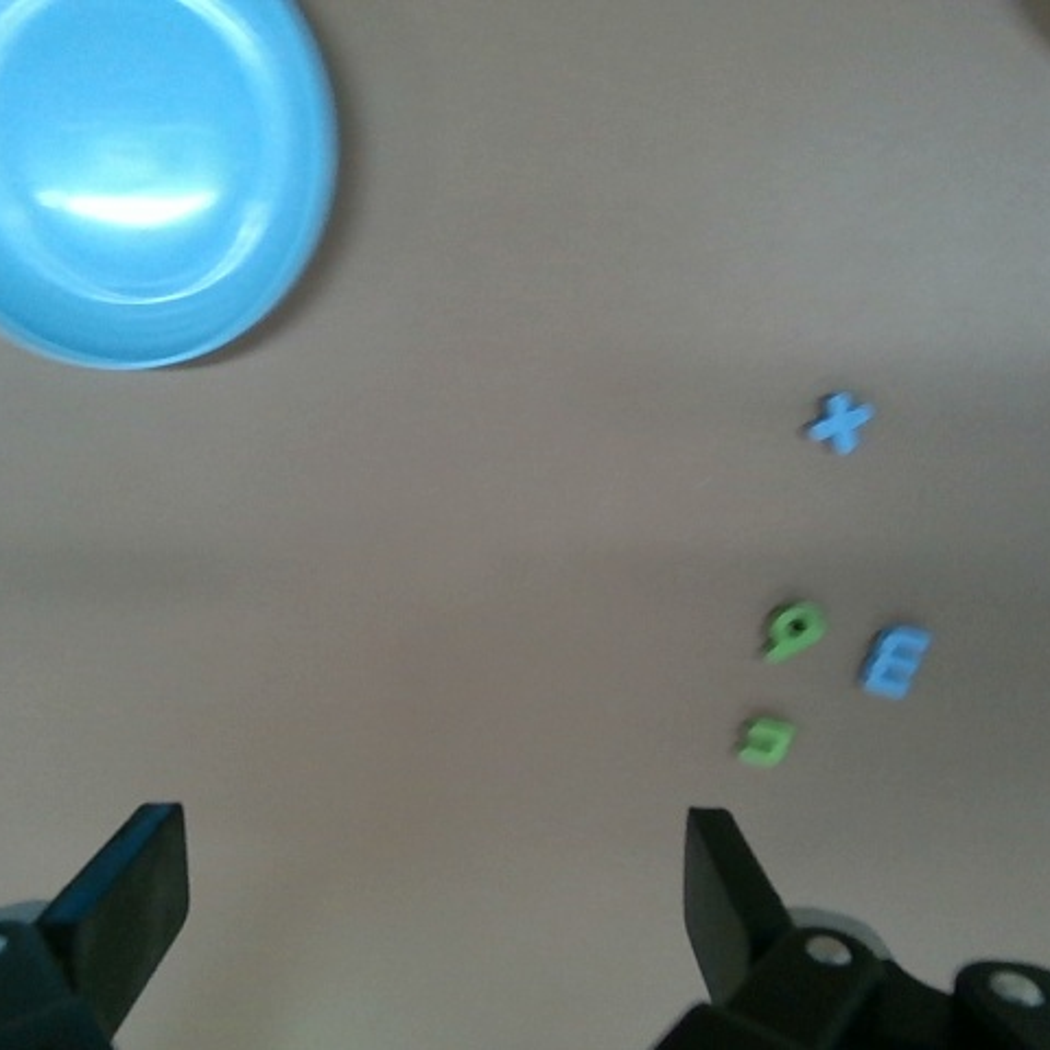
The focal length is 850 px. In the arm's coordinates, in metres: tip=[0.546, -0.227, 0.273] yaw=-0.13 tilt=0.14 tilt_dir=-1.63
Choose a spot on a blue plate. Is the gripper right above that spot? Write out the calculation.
Blue plate: at (112, 162)
Where the gripper would land: (462, 530)
Offset right in the picture ~ -0.159 m
Offset up in the picture ~ 0.180 m
Picture right, in the arm's axes = (cos(yaw), sin(yaw)) = (cos(-0.13), sin(-0.13)) = (0.992, -0.130)
Picture up, in the arm's axes = (-sin(yaw), cos(yaw)) = (0.130, 0.992)
Move = offset right * picture right + offset up * picture up = -0.159 * (0.992, -0.130) + 0.180 * (0.130, 0.992) = (-0.134, 0.199) m
New position = tip + move = (0.546, -0.227) + (-0.134, 0.199) = (0.412, -0.028) m
Length of the move = sqrt((-0.134)**2 + 0.199**2) = 0.240 m
Lined up (within 0.02 m)? 0.240 >= 0.02, so no
